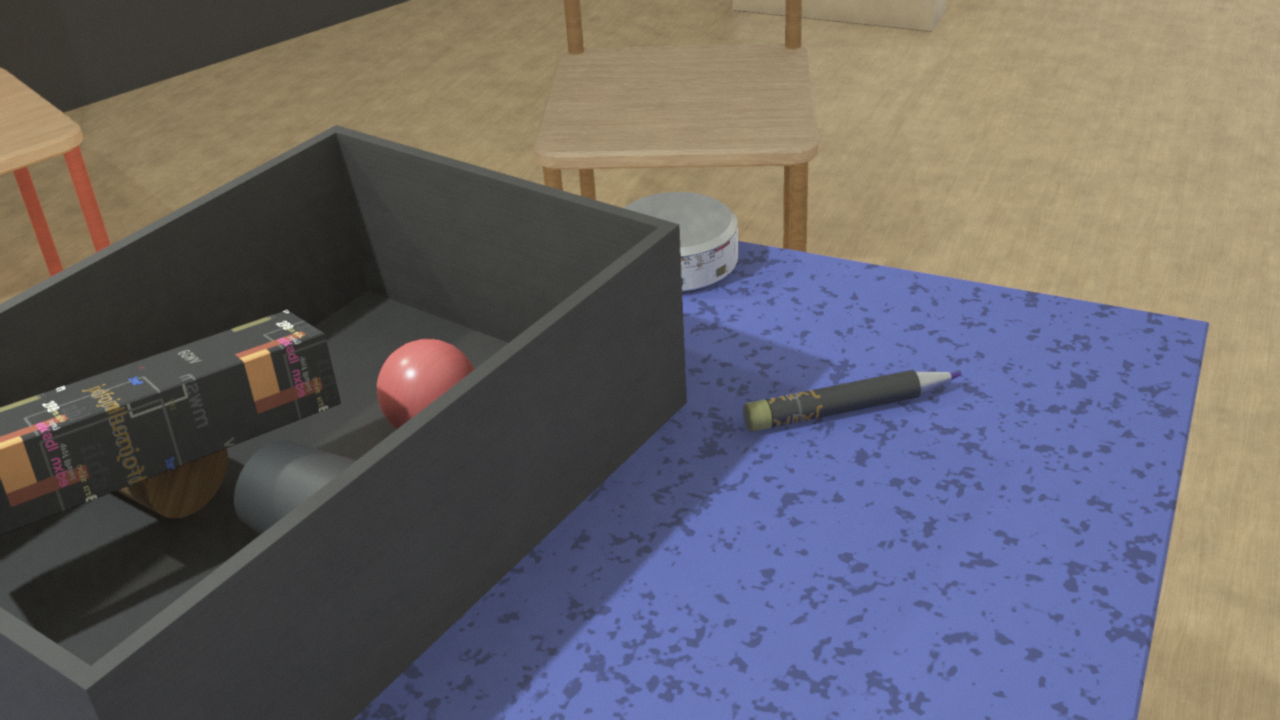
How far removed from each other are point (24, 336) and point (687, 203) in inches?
16.74

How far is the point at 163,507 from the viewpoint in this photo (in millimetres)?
708

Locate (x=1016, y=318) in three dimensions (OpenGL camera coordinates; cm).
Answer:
(23.7, 2.6, -84.4)

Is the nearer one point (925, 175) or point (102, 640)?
point (102, 640)

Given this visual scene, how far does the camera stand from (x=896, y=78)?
3314 mm

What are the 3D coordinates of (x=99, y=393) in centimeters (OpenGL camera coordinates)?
(-26.3, -1.6, -65.3)

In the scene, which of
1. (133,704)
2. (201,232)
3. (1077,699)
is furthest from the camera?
(201,232)

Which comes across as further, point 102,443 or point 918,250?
point 918,250

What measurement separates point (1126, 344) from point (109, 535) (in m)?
0.59

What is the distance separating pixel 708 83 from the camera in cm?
222.2

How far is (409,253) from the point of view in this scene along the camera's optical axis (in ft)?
2.82

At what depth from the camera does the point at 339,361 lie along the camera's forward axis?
2.753ft

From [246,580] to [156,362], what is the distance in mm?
201

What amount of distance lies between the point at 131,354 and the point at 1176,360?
1.995ft

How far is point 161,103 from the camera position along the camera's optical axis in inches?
134.97

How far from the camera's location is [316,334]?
2.261 ft

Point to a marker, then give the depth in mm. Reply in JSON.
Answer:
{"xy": [841, 398], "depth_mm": 763}

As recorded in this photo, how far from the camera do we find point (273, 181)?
0.81 m
